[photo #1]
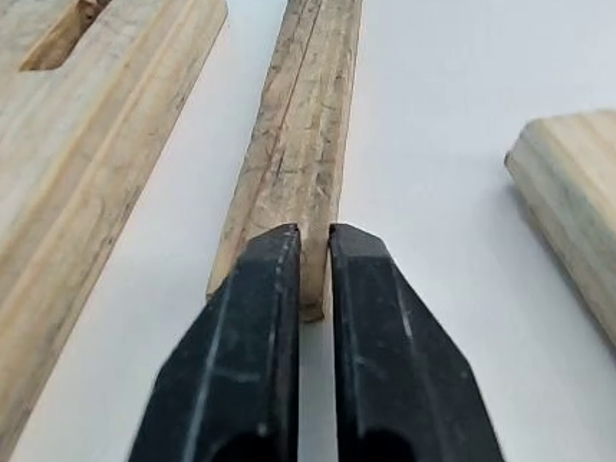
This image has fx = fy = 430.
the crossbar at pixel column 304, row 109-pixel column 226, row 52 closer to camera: The crossbar at pixel column 304, row 109.
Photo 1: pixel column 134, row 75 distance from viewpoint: 132 mm.
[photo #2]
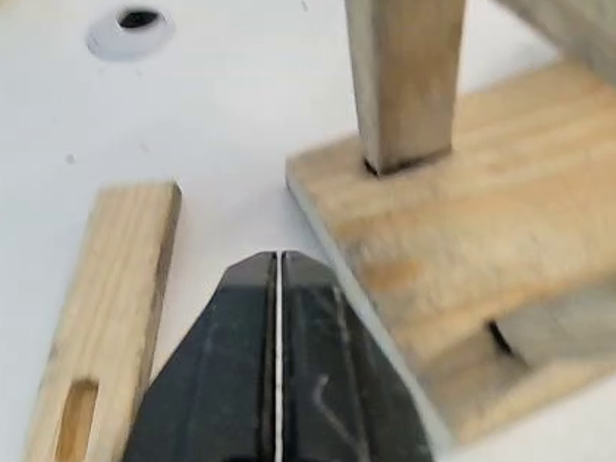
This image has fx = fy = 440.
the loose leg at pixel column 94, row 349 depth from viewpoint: 175 mm.
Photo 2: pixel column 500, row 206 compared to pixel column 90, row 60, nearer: Pixel column 500, row 206.
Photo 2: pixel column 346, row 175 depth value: 205 mm.
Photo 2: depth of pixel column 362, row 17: 152 mm.
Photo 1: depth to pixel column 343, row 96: 133 mm.
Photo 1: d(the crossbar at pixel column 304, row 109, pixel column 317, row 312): 66 mm.
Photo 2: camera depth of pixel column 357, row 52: 169 mm.
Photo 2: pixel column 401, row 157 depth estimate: 200 mm.
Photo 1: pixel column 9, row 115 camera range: 122 mm.
